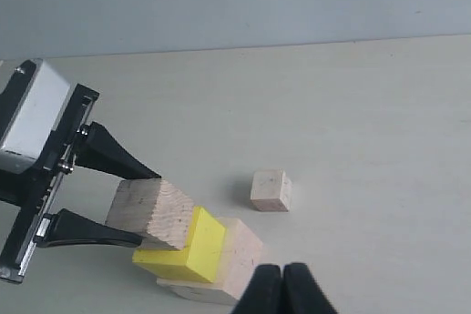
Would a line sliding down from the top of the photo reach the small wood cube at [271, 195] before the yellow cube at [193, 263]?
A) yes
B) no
A
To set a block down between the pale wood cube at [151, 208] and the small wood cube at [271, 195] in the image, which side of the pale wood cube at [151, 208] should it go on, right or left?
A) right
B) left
A
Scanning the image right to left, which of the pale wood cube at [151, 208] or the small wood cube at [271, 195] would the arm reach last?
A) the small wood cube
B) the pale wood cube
B
